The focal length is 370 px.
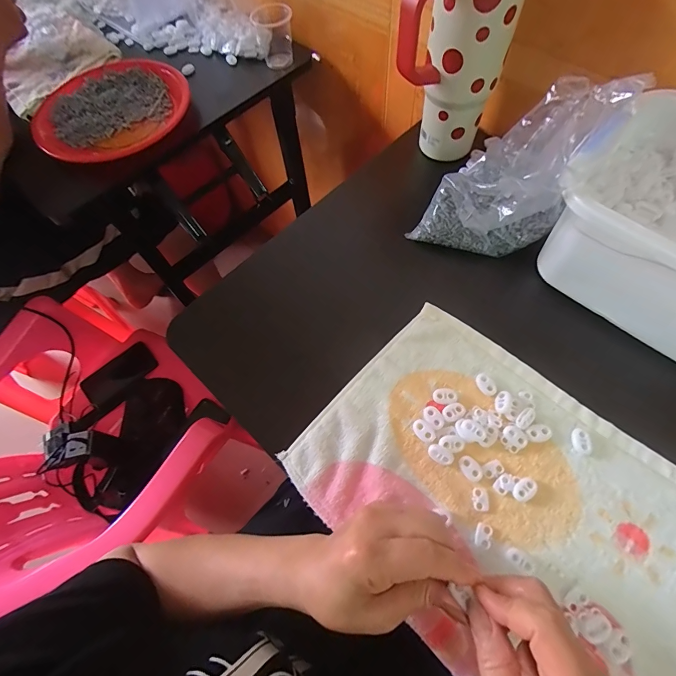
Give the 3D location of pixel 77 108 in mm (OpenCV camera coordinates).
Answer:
(-427, -376, 601)

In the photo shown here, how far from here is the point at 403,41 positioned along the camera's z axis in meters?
0.361

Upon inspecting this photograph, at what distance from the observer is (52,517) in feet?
2.211

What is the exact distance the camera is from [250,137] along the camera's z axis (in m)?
1.004

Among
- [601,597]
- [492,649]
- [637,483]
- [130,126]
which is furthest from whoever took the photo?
[130,126]

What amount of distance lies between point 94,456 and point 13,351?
0.864ft

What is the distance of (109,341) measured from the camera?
88.8 cm

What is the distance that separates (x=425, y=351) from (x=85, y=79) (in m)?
0.741

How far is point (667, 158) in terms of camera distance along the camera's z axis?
1.204 feet

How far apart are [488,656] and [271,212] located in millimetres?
815

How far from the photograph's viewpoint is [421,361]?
0.365 m

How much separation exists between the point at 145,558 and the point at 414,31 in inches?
21.83

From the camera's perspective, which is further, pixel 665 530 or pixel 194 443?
pixel 194 443

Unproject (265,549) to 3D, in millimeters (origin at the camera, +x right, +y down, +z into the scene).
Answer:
(-60, 175, 303)

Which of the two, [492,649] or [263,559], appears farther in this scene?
[263,559]

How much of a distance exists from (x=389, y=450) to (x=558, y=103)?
0.350 metres

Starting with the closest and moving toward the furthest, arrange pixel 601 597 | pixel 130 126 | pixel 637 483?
pixel 601 597 → pixel 637 483 → pixel 130 126

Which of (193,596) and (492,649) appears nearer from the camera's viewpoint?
(492,649)

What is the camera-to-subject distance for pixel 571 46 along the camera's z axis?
0.412 m

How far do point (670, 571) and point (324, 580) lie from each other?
0.269m

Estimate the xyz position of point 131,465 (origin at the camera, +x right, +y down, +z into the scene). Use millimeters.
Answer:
(-444, 273, 787)

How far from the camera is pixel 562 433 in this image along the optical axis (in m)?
0.330

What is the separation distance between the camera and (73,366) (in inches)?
34.13
